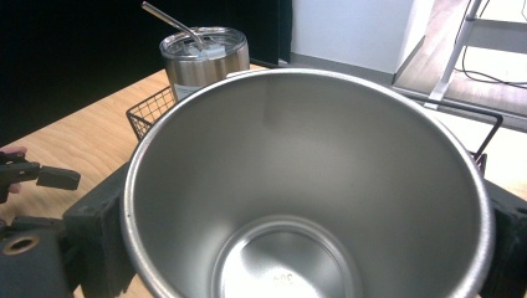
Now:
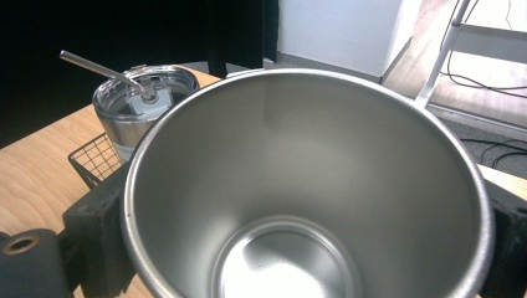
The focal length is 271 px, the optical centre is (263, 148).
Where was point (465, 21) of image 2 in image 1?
[480, 16]
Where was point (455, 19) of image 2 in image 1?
[469, 14]
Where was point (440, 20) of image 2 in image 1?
[453, 19]
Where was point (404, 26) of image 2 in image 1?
[417, 25]
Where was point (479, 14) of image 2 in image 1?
[494, 8]
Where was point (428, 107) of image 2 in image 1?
[442, 102]
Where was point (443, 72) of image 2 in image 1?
[457, 69]
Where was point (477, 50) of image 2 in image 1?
[493, 44]
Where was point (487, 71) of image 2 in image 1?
[504, 67]
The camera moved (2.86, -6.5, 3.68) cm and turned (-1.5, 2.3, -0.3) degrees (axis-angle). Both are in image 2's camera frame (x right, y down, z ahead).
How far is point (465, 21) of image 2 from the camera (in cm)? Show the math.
In image 1: (480, 16)
Lens distortion: small
Corrected for the turn = (480, 16) rotated by (1.5, -2.3, 0.3) degrees = (466, 12)
Disparity in y = 12 - 21 = -9 px, too small to triangulate
Estimated depth ≈ 141.6 cm
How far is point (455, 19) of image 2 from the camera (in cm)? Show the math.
In image 1: (469, 14)
Lens distortion: small
Corrected for the turn = (469, 14) rotated by (1.5, -2.3, 0.3) degrees = (456, 10)
Disparity in y = 10 - 19 = -9 px, too small to triangulate
Estimated depth ≈ 135.8 cm
